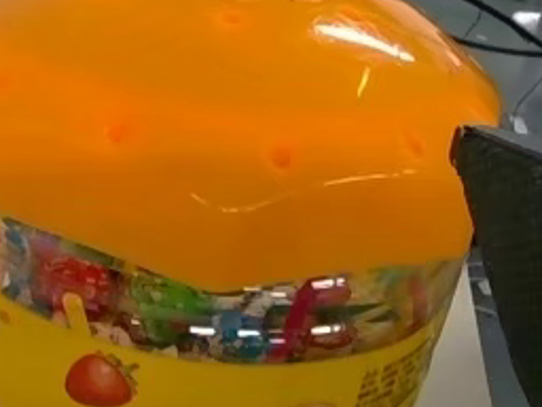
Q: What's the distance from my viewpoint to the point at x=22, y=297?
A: approx. 14.4 centimetres
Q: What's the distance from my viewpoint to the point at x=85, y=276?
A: approx. 13.9 centimetres
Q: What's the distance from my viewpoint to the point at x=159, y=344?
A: approx. 14.1 centimetres
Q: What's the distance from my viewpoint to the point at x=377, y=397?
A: approx. 16.0 centimetres
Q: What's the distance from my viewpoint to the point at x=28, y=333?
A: approx. 14.6 centimetres
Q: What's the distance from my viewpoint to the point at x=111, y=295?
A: approx. 13.9 centimetres
